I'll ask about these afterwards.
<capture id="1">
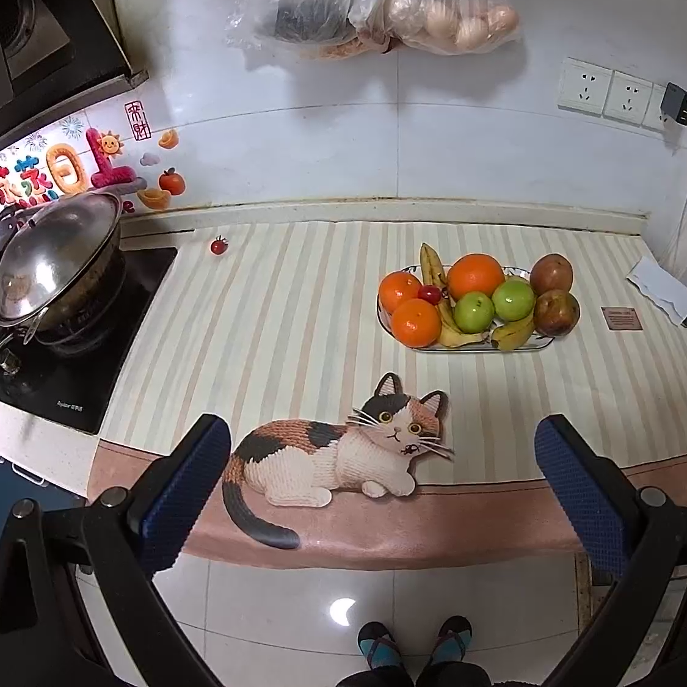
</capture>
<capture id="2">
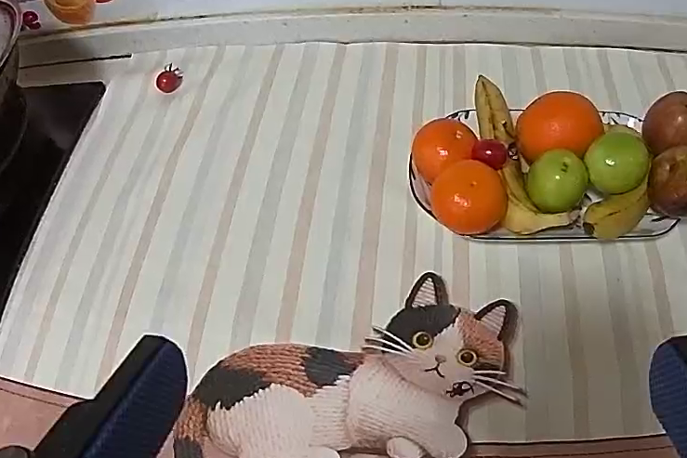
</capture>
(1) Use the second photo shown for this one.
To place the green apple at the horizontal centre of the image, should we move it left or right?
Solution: Left.
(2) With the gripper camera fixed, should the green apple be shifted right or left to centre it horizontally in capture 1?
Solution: Left.
